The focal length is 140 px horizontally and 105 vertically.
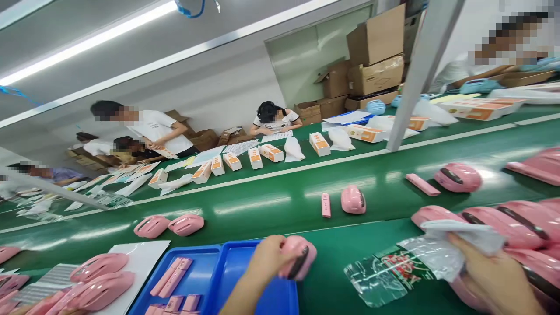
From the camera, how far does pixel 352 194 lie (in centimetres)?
48.5

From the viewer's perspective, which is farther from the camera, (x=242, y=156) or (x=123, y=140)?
(x=123, y=140)

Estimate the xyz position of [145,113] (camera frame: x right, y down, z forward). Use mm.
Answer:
(-1250, -582, 1342)

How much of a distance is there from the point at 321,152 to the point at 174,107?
149.70 inches

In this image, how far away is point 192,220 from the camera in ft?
2.063

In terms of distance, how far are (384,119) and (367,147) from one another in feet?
1.166

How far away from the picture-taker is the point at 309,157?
92.0 cm

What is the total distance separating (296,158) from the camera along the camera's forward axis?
0.904 metres

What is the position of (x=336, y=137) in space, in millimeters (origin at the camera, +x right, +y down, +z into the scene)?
(443, -187, 960)

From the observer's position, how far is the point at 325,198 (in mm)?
579

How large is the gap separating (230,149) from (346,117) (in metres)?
1.131

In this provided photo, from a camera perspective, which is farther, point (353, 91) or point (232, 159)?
point (353, 91)

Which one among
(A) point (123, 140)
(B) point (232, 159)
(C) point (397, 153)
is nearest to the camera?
(C) point (397, 153)

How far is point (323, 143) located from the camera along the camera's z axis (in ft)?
2.852

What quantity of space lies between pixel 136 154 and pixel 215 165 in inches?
68.58

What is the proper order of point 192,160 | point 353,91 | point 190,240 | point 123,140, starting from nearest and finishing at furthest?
point 190,240, point 192,160, point 123,140, point 353,91

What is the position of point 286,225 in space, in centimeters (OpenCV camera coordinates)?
(6.5, 41.9, 64.5)

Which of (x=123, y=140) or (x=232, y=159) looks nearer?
(x=232, y=159)

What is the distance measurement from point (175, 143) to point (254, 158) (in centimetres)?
115.0

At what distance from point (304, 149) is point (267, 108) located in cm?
61.8

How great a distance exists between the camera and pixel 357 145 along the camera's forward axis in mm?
869

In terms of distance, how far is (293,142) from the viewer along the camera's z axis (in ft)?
3.303

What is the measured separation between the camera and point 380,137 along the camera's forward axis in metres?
0.856
